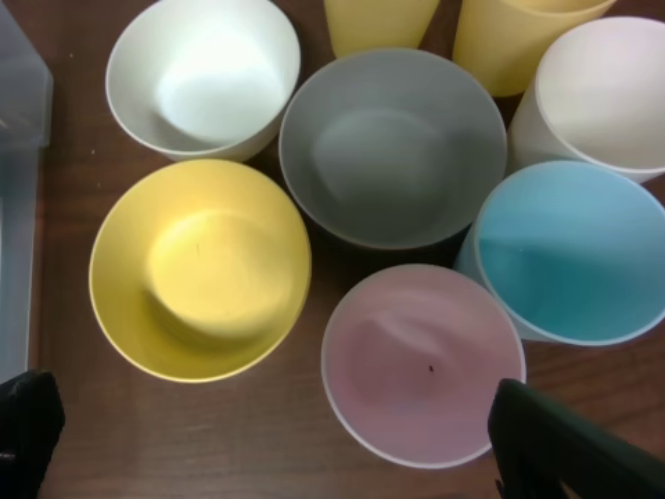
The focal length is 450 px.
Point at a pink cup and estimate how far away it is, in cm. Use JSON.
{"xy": [423, 365], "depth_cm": 24.6}
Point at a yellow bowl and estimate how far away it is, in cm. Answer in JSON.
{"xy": [201, 268], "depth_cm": 27.8}
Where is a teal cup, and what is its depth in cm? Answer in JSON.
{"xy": [578, 250], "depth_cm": 22.5}
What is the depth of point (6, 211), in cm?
30.4
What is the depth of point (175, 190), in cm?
26.2
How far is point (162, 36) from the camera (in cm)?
29.4
